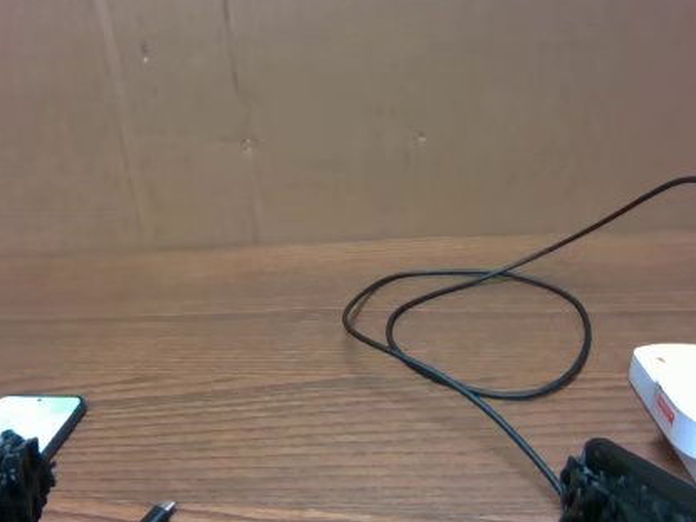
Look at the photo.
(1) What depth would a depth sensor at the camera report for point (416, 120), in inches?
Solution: about 22.7 in
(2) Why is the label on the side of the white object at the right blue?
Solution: It's red, not blue.
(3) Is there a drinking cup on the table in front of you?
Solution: No, there is no cup on the table.
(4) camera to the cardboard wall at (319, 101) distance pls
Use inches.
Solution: about 22.7 in
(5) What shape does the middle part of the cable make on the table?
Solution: A rounded loop
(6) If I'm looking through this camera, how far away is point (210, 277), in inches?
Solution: about 22.7 in
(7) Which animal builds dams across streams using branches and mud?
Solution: Beavers build dams from branches and mud.
